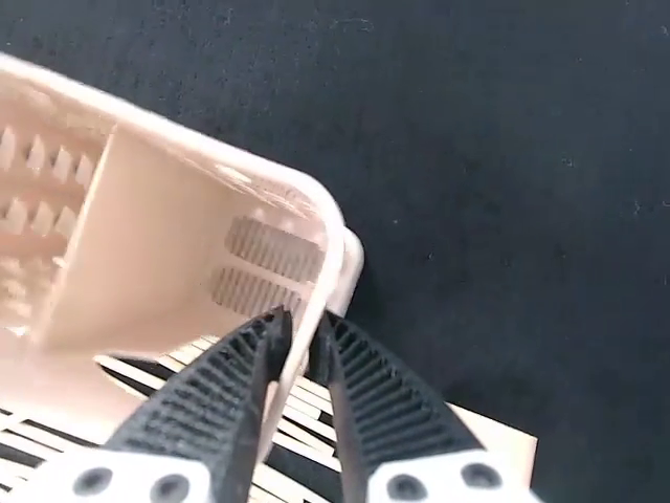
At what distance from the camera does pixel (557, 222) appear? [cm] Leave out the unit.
27.6

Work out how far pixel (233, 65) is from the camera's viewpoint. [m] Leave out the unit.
0.282

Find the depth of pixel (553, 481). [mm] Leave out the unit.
270

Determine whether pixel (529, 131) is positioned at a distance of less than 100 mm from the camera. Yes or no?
no

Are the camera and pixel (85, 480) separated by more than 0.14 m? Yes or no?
no

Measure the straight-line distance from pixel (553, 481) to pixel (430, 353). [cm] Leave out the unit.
9.9

